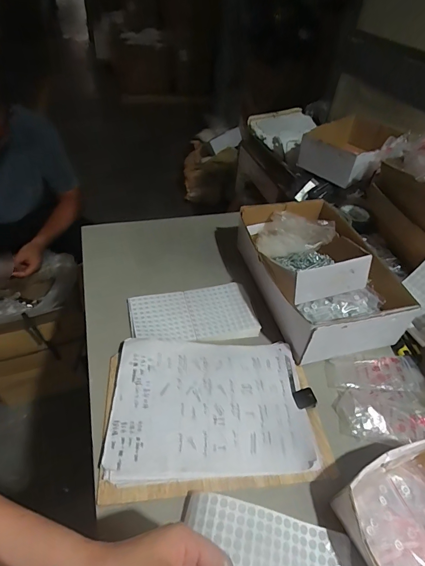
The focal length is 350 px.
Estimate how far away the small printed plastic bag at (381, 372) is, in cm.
58.8
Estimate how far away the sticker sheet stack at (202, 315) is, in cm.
65.4
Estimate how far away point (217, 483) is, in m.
0.52
